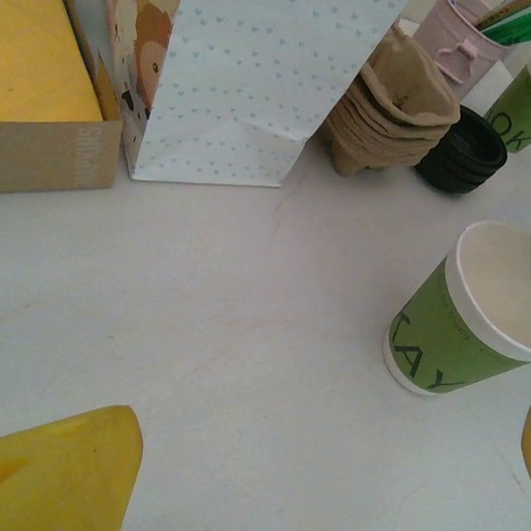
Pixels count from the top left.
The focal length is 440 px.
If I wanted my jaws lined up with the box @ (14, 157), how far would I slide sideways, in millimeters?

163 millimetres left

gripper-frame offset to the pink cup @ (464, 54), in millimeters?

135 millimetres right; 74 millimetres up; 411 millimetres forward

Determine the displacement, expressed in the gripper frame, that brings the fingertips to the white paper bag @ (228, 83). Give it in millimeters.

57 millimetres left; 58 millimetres up; 197 millimetres forward

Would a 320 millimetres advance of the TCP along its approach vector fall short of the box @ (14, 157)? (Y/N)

N

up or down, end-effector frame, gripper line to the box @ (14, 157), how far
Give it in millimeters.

25 millimetres up

